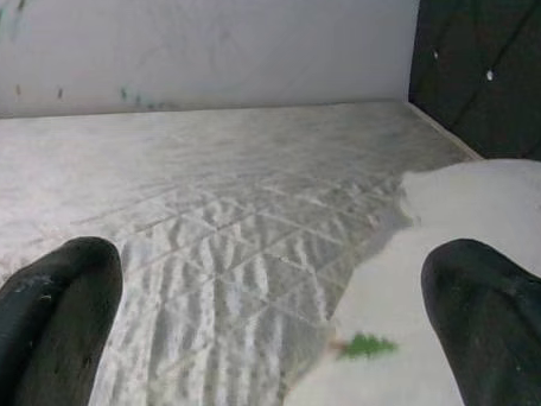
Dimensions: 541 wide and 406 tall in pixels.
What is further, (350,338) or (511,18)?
(511,18)

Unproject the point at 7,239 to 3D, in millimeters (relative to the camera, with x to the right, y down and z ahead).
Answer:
(-429, 59, 758)

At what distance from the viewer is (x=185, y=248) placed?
72.7cm

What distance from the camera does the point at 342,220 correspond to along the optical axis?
80.3 centimetres

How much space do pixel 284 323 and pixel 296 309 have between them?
3.1 cm

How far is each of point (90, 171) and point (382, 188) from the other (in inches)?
23.35

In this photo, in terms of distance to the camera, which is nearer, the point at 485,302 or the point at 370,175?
the point at 485,302

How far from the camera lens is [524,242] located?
0.434 metres

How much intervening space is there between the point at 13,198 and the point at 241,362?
0.615 meters

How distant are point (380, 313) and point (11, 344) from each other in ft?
1.218

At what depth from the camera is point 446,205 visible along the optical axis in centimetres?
55.8

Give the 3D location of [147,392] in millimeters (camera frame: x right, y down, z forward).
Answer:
(-127, 196, 479)

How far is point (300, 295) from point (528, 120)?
55.2cm

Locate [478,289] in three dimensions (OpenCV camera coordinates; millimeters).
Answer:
(36, 15, 84)

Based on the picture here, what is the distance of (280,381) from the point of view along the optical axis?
494 mm

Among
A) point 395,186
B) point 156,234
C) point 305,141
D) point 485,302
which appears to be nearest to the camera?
point 485,302

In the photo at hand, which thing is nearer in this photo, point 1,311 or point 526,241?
point 1,311

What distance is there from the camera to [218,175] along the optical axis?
96.9 cm

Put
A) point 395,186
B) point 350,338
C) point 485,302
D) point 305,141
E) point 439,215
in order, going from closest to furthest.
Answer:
1. point 485,302
2. point 350,338
3. point 439,215
4. point 395,186
5. point 305,141

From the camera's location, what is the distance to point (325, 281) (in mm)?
652

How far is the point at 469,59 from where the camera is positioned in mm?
1073

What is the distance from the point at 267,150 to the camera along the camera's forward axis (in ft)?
3.566

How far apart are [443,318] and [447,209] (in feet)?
1.543
